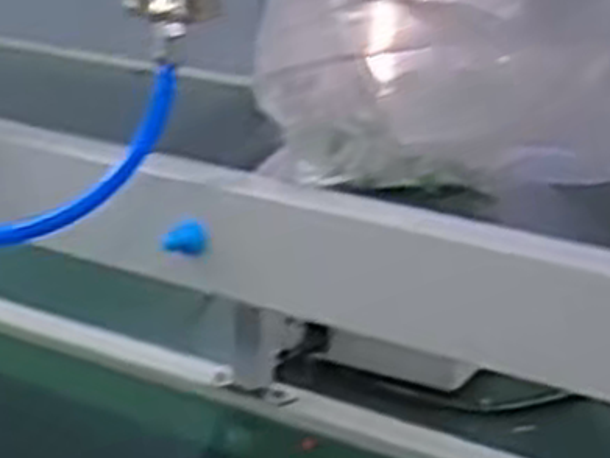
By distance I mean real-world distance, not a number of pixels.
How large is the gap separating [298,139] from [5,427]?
0.611 meters

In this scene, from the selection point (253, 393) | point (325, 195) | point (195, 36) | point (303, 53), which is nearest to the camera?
point (325, 195)

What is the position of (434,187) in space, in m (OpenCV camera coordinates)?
(0.079, -0.025, 0.740)

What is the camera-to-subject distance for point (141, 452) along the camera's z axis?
119.6 centimetres

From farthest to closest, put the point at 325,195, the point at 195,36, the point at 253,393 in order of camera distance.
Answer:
1. the point at 253,393
2. the point at 195,36
3. the point at 325,195

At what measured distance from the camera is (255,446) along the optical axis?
118.2 cm

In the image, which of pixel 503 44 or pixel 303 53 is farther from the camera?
pixel 303 53

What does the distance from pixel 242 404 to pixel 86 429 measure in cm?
16.2

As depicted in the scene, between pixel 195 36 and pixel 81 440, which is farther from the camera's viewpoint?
pixel 81 440

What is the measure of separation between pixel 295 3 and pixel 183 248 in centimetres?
20.3

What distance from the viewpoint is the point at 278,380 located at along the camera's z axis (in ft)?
3.915

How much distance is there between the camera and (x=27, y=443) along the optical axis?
3.915 feet

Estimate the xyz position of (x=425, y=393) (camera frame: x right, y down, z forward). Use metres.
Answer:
(0.119, 0.162, 1.181)

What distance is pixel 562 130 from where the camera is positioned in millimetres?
657

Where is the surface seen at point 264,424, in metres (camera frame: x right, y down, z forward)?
(-0.040, 0.194, 1.182)

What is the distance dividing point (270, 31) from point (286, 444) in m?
0.541

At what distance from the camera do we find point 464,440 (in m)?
1.169

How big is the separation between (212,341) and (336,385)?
5.21 inches

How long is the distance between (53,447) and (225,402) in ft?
0.596

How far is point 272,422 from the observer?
3.850 ft

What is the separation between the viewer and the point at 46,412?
119.0 cm

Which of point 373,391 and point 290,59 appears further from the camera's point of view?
point 373,391

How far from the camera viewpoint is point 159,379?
1192 millimetres
